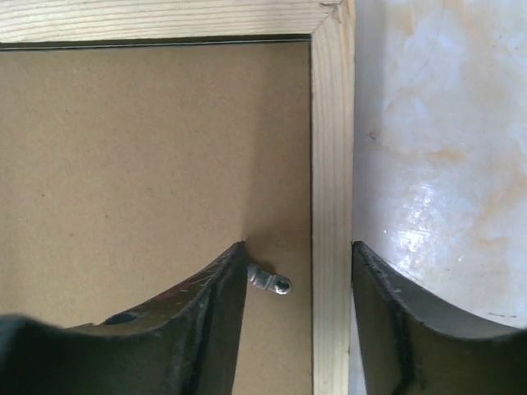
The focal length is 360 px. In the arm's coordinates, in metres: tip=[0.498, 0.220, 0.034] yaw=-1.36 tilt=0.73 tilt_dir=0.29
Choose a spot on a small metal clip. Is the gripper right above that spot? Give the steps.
Small metal clip: pixel (269, 281)
Where the gripper would land: (301, 243)
Gap right in the image ≈ -0.014 m
Gap up in the image ≈ -0.017 m
Image right, in the arm's axes = (cos(yaw), sin(yaw)) = (cos(-1.36), sin(-1.36)) = (0.209, -0.978)
Image up, in the arm's axes = (-sin(yaw), cos(yaw)) = (0.978, 0.209)
Move = gap right * image right + gap up * image up = -0.014 * (0.209, -0.978) + (-0.017) * (0.978, 0.209) = (-0.020, 0.010) m
Target = tip + move = (0.498, 0.220) + (-0.020, 0.010) = (0.478, 0.230) m
Length of the move = sqrt((-0.020)^2 + 0.010^2) = 0.022 m
Lined up (within 0.02 m)? 0.022 >= 0.02, so no
